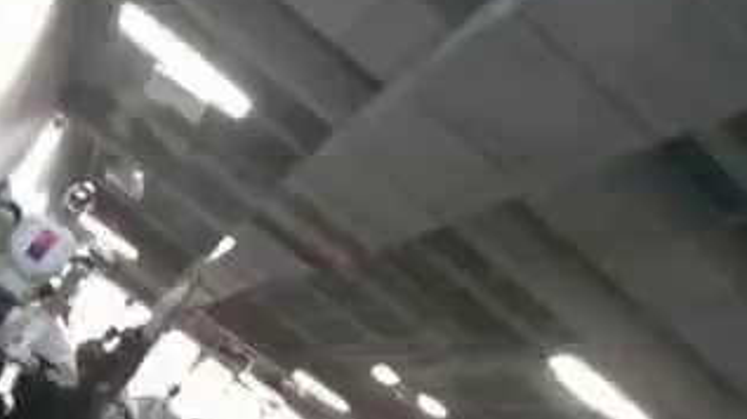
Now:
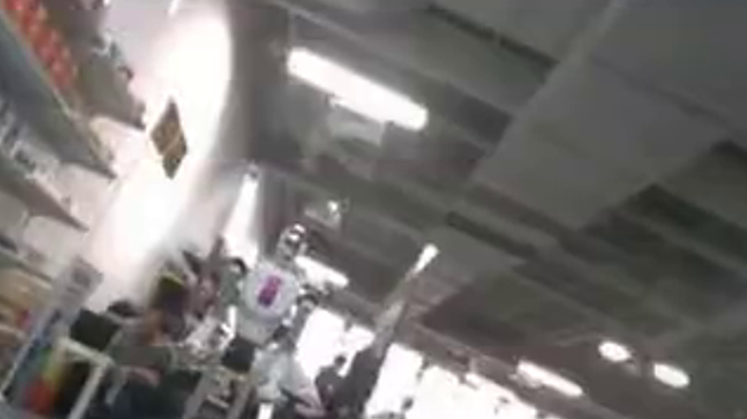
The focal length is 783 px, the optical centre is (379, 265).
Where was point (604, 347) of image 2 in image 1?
[377, 369]
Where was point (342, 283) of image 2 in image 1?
[131, 256]
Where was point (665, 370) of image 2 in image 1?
[428, 401]
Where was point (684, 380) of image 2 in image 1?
[442, 412]
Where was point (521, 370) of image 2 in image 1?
[296, 378]
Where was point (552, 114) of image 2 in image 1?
[369, 135]
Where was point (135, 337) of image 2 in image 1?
out of view
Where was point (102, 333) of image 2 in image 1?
out of view
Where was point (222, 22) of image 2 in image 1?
out of view
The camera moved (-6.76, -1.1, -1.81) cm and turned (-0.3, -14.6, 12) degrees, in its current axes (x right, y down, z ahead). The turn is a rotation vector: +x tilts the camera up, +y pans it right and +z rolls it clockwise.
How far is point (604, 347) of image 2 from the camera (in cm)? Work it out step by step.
Same point in image 1: (377, 369)
Lens distortion: small
With the camera's turn undone = (377, 369) rotated by (0.3, 14.6, -12) degrees = (602, 345)
Shift in x = 602 - 604 = -2 px, too small to triangulate
Depth ≈ 940.7 cm
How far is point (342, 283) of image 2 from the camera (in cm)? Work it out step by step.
Same point in image 1: (131, 256)
Lens distortion: small
With the camera's turn undone = (131, 256) rotated by (0.3, 14.6, -12) degrees = (340, 282)
Shift in x = 340 - 342 = -2 px, too small to triangulate
Depth ≈ 918.2 cm
